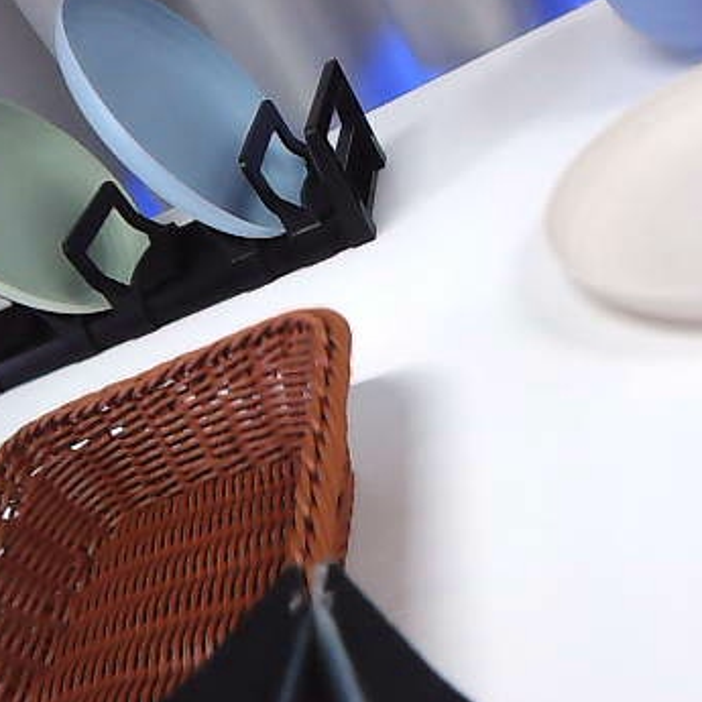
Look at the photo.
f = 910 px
Which half of the picture (left or right) would you mask so that the part of the basket @ (119, 536) stays visible?
Right.
If I pad the canvas so the basket @ (119, 536) ends up centred, which side needs the extra padding, right or left?
Left.
